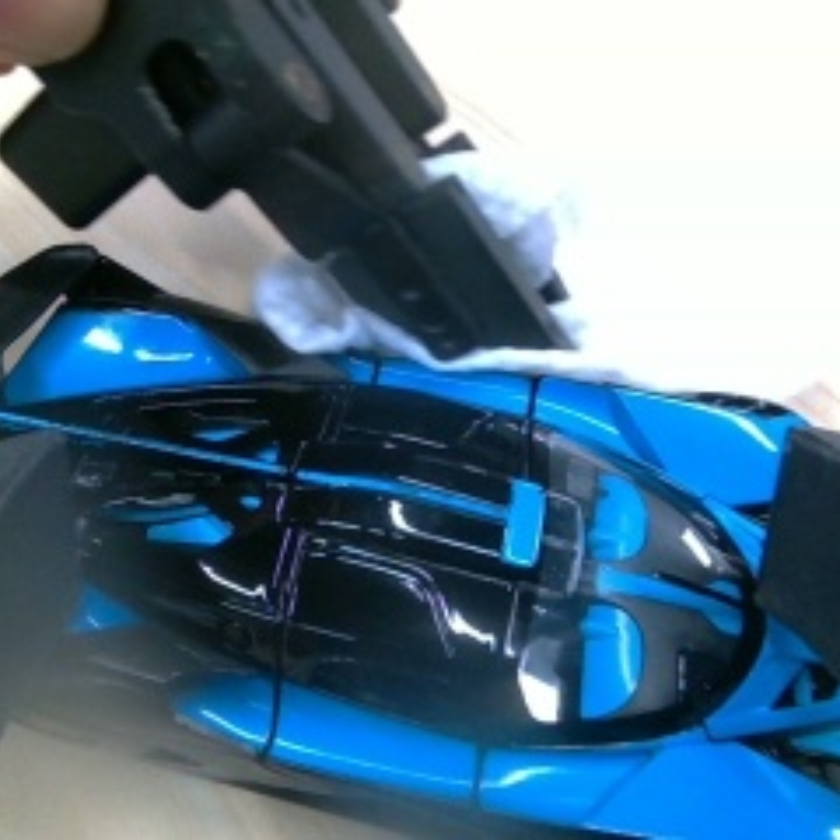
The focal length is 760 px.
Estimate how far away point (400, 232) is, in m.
0.10
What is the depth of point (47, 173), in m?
0.11
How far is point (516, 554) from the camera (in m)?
0.09
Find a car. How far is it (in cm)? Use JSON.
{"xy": [425, 561], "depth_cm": 8.8}
